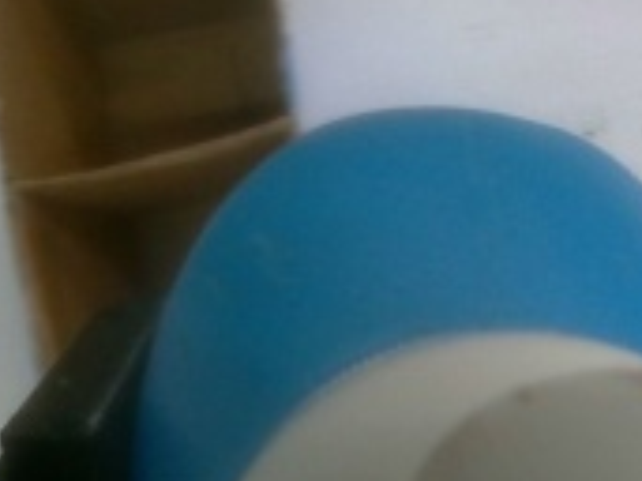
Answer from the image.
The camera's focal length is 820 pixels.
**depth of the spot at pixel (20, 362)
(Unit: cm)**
43.8 centimeters.

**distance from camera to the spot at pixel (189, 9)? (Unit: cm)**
41.4 centimeters.

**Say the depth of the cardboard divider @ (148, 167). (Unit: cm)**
27.4 centimeters.

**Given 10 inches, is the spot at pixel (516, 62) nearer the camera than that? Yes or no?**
No.

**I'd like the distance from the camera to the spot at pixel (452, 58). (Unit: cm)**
43.6 centimeters.

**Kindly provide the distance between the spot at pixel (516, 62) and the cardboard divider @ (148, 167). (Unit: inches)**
9.3 inches.

